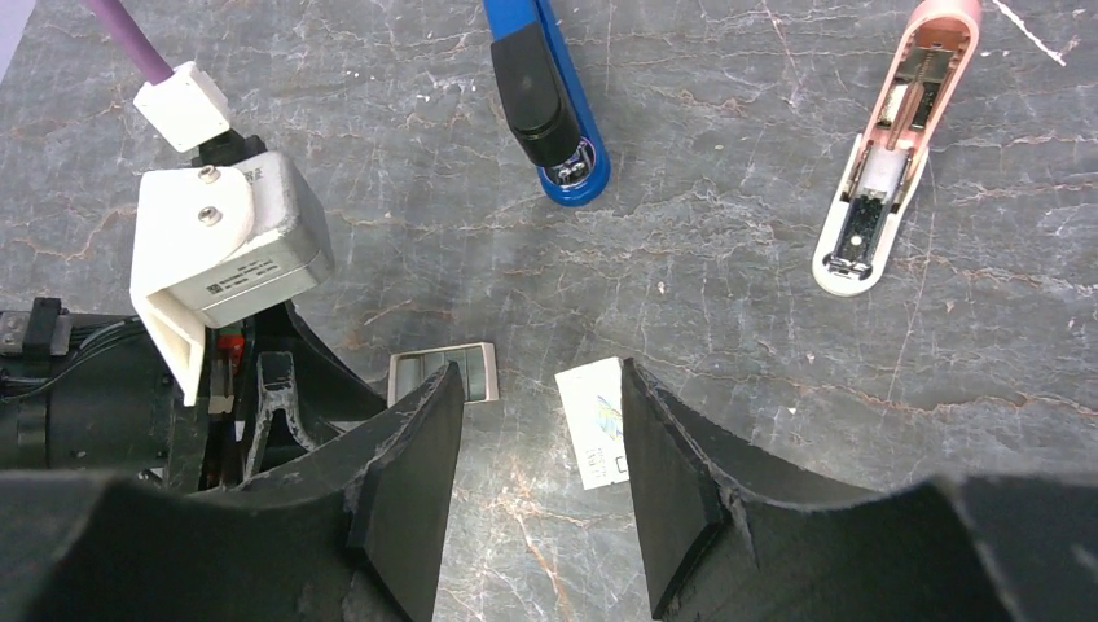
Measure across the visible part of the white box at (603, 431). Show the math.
Physical size ≈ 5.4 cm
Edge pixels: (586, 364), (616, 482)
Apparent size = √((616 − 586)² + (482 − 364)²) = 122 px
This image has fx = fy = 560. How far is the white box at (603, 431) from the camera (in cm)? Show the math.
Depth = focal length × physical size / apparent size = 560 × 5.4 / 122 = 24.8 cm
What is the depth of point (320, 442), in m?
0.21
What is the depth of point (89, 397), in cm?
17.8
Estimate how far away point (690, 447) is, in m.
0.09
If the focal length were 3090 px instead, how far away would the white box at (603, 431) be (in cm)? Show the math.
Depth = focal length × physical size / apparent size = 3090 × 5.4 / 122 = 136.8 cm
